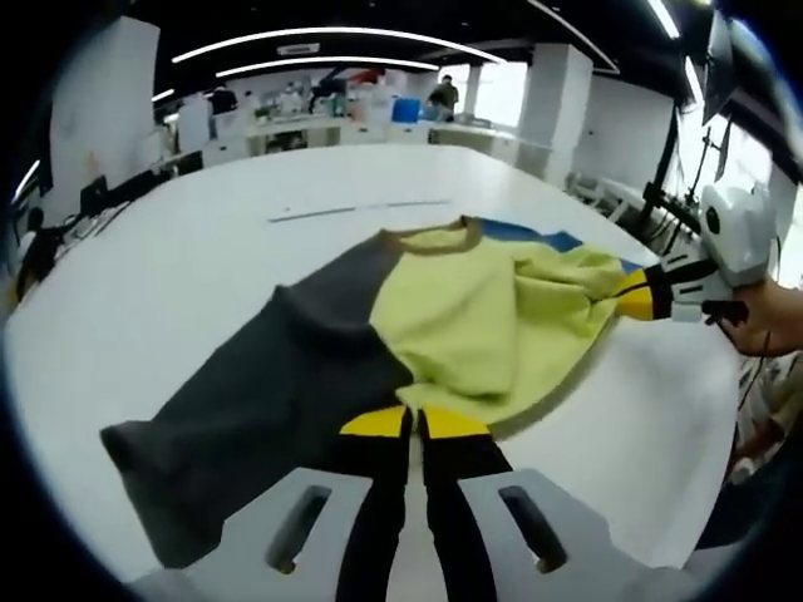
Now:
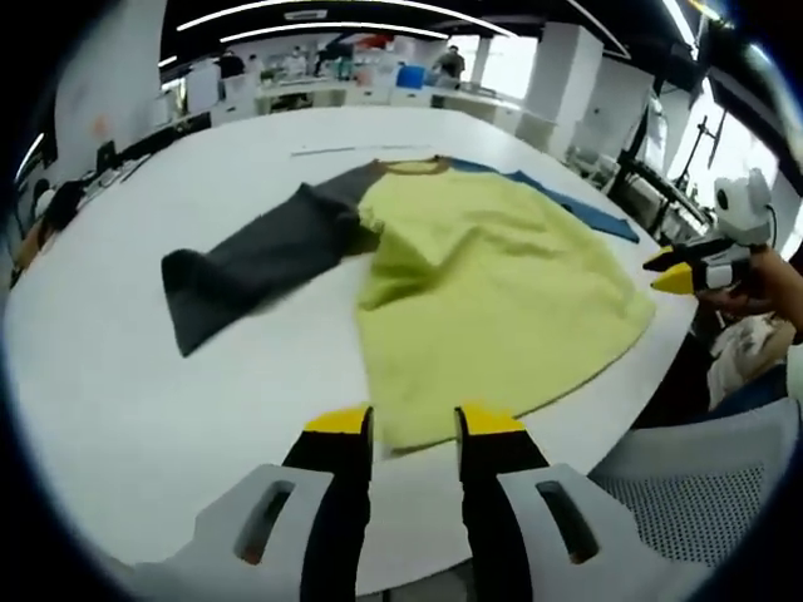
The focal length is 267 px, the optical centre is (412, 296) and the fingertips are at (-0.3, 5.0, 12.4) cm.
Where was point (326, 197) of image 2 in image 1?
[311, 316]
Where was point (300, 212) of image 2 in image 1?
[276, 346]
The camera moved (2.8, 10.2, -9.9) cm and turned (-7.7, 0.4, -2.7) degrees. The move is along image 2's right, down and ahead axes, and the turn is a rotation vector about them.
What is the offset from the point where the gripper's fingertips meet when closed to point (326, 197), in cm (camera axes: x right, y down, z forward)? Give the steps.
Match in image 1: (311, 316)
Lens distortion: too large to triangulate
Depth: about 28.6 cm
Right of the camera: about -10.0 cm
Down from the camera: about -11.5 cm
From the fingertips = (right, down, depth) - fingertips = (-10.0, -11.5, 28.6) - (-0.3, 5.0, 12.4) = (-9.7, -16.5, 16.2) cm
Between the fingers? no
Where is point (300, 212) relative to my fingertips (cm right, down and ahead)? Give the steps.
Match in image 1: (276, 346)
Lens distortion: too large to triangulate
Depth: about 27.1 cm
Right of the camera: about -12.6 cm
Down from the camera: about -9.4 cm
From the fingertips = (right, down, depth) - fingertips = (-12.6, -9.4, 27.1) - (-0.3, 5.0, 12.4) = (-12.3, -14.4, 14.7) cm
Between the fingers? no
